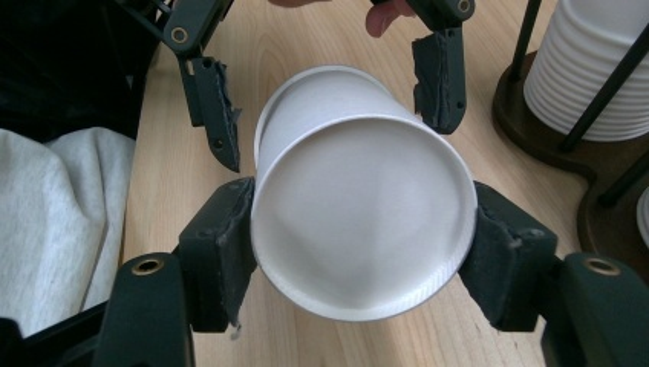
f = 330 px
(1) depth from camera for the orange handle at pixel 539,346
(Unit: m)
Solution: This image doesn't seem to have an orange handle in it.
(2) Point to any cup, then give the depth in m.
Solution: 360,207, 0.080 m
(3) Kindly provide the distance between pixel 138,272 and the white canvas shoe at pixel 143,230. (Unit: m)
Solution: This photo doesn't show any white canvas shoe.
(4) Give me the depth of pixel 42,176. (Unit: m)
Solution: Roughly 0.229 m
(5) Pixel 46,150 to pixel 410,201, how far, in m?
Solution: Roughly 0.281 m
